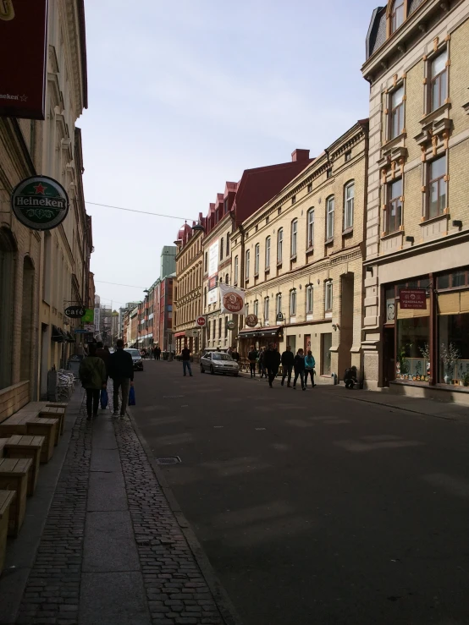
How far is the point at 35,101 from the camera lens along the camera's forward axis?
697cm

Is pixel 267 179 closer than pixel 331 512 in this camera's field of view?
No

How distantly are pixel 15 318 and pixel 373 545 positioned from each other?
7949 mm

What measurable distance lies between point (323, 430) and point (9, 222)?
6.95 metres

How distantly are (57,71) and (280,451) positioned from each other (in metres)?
14.1

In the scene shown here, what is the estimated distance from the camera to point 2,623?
3645 mm

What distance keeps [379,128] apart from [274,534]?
20.7 m

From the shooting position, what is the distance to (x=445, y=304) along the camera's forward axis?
1923 centimetres

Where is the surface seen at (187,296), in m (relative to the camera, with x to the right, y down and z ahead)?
(-5.61, -1.92, 75.56)

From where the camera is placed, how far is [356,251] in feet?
83.7

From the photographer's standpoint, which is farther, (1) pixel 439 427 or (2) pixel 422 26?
(2) pixel 422 26

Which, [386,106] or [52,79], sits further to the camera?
[386,106]

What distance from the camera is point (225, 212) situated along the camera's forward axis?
54.0 m

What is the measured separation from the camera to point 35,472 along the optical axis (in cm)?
687

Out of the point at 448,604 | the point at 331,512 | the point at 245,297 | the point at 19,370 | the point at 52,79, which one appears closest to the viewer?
the point at 448,604

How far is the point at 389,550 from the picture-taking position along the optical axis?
5195 millimetres

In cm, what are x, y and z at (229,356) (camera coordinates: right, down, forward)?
(-29, 271, 3894)

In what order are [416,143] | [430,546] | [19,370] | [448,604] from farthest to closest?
[416,143] > [19,370] > [430,546] > [448,604]

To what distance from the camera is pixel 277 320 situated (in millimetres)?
35938

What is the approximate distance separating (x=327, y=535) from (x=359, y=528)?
0.39 m

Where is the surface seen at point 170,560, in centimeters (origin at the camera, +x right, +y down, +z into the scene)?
(-50, 193, 493)

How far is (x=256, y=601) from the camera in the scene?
4188 millimetres

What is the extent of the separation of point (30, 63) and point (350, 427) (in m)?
9.00
